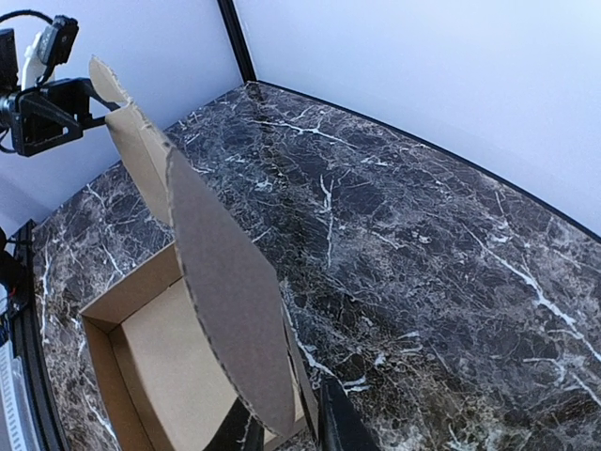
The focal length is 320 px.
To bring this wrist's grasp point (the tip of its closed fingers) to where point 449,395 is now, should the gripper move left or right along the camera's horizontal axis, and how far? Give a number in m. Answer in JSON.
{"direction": "right", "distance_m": 0.154}

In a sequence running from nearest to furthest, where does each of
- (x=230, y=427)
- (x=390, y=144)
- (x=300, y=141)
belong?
(x=230, y=427) < (x=390, y=144) < (x=300, y=141)

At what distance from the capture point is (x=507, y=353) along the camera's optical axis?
267 millimetres

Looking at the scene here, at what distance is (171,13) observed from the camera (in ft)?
2.100

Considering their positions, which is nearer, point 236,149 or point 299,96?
point 236,149

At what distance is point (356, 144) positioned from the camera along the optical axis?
0.534 meters

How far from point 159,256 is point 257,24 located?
2.041ft

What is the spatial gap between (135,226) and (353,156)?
0.392 m

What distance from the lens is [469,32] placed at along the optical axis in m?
0.340

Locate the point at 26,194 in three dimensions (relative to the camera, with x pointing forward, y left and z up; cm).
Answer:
(60.9, 65.8, 7.8)

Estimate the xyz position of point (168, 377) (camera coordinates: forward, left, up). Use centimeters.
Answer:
(33.0, 14.4, -17.6)

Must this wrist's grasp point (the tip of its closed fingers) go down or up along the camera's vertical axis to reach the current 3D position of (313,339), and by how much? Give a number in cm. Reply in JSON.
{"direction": "down", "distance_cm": 7.0}

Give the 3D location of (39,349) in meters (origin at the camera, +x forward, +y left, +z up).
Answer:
(0.382, 0.406, -0.199)

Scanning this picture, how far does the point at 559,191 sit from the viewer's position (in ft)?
1.178

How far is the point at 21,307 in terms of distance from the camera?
44.0 centimetres

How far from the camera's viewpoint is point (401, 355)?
0.980 feet

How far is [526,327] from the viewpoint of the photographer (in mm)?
277

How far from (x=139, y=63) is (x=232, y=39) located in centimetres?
26.3

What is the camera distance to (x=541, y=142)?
34.7cm

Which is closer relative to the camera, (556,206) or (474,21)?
(474,21)

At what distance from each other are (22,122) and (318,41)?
1.804 feet

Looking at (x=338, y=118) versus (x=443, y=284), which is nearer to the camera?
(x=443, y=284)

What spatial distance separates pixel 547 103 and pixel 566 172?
103 mm

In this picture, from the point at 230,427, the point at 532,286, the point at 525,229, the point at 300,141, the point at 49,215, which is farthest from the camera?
the point at 49,215

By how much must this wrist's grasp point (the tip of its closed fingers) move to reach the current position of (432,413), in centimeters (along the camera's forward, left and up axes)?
(15.9, -13.4, -12.8)

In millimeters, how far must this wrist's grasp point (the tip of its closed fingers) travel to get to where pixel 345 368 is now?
236
